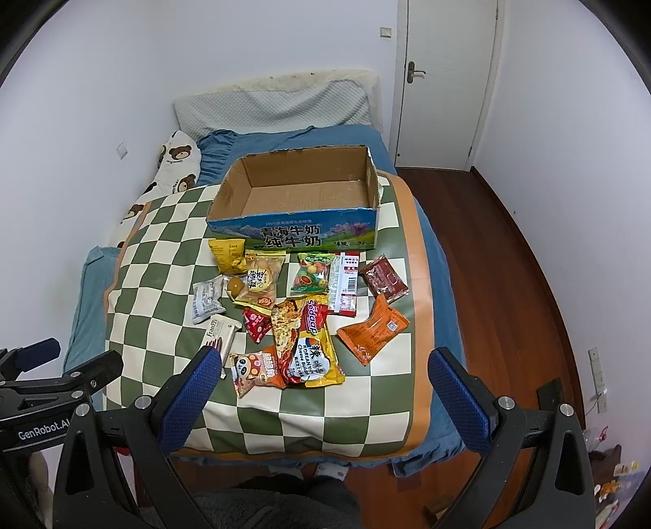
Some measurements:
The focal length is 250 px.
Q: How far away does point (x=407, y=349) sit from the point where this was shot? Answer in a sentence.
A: Along the camera's viewing axis, point (x=407, y=349) is 43.3 cm out.
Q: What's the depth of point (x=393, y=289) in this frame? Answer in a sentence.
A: Along the camera's viewing axis, point (x=393, y=289) is 46.3 cm out.
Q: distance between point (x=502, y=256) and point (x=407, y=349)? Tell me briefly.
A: Straight-line distance, point (x=502, y=256) to point (x=407, y=349): 152.3 cm.
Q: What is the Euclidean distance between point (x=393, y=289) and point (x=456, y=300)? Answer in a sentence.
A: In the real scene, point (x=393, y=289) and point (x=456, y=300) are separated by 104.1 cm, point to point.
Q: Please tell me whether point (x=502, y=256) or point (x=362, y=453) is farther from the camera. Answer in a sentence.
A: When point (x=502, y=256) and point (x=362, y=453) are compared by camera distance, the farther is point (x=502, y=256).
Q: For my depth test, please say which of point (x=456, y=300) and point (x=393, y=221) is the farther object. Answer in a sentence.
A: Given point (x=456, y=300) and point (x=393, y=221), the farther one from the lens is point (x=456, y=300).
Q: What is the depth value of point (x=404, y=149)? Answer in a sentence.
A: Point (x=404, y=149) lies at roughly 189.5 cm from the camera.
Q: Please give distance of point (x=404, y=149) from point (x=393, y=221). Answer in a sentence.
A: The direct distance between point (x=404, y=149) and point (x=393, y=221) works out to 177.1 cm.
